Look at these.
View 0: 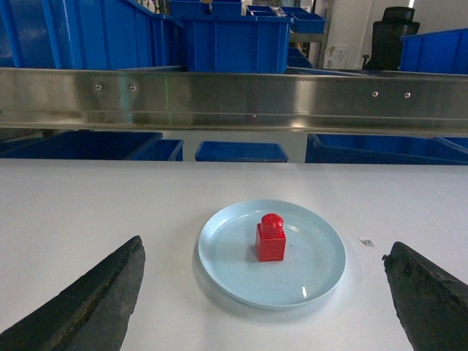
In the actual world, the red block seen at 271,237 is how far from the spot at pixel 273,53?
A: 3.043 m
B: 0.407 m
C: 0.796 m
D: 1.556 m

C

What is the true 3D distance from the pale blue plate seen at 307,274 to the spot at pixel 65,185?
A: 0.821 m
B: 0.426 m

B

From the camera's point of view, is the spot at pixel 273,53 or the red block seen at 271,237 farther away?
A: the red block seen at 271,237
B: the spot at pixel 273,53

B

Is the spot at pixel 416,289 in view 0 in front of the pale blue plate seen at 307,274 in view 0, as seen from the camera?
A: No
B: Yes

B

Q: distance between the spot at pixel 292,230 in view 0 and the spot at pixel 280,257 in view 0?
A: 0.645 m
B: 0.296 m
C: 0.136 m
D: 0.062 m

D

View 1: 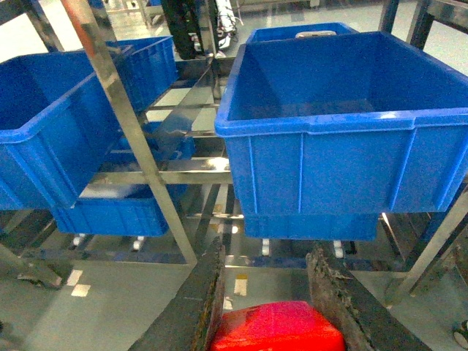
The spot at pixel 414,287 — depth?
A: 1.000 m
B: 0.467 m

A

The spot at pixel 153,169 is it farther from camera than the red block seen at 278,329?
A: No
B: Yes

B

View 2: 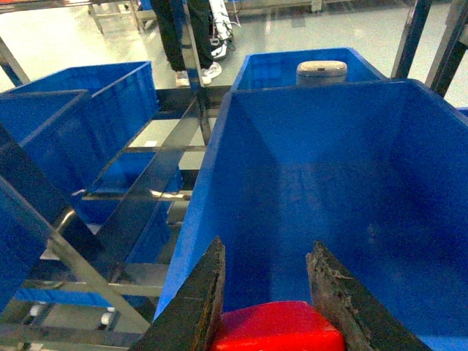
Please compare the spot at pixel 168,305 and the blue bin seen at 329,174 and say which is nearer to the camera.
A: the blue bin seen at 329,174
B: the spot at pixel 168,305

B

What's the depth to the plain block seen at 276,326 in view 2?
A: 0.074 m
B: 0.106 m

A

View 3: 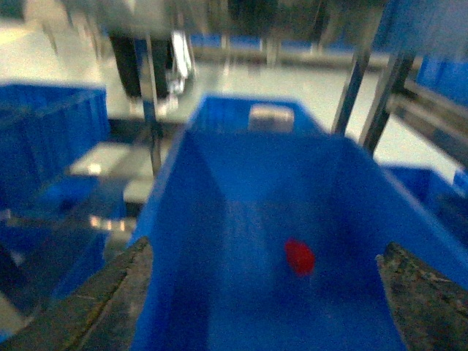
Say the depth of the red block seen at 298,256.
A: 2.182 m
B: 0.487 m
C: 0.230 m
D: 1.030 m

B

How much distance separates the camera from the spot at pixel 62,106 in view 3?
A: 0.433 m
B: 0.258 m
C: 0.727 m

C

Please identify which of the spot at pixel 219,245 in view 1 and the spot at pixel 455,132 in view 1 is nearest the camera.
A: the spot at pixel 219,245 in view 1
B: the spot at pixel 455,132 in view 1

A

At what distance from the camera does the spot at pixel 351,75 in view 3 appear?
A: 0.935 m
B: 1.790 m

A

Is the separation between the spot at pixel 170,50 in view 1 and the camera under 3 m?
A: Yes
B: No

A

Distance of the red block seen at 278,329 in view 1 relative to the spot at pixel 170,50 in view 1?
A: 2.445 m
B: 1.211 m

B

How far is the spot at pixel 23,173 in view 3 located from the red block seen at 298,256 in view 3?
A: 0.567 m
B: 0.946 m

A

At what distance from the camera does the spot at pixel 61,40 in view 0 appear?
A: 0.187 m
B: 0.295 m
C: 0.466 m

C

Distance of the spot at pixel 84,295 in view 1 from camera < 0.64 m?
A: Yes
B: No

B

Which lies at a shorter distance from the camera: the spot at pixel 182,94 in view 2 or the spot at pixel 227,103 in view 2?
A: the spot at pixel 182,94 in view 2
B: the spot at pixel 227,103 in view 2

B

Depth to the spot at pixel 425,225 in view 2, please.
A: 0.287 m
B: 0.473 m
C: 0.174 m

B

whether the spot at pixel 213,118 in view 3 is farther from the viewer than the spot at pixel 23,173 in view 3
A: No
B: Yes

B

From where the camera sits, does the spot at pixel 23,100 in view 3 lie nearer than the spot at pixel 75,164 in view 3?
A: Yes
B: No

B

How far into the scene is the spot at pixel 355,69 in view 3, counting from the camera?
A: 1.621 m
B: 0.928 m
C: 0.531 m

B

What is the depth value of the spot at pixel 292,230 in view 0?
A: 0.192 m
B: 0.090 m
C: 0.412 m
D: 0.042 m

C

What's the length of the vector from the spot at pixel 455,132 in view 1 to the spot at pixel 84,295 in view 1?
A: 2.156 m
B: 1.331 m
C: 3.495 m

B

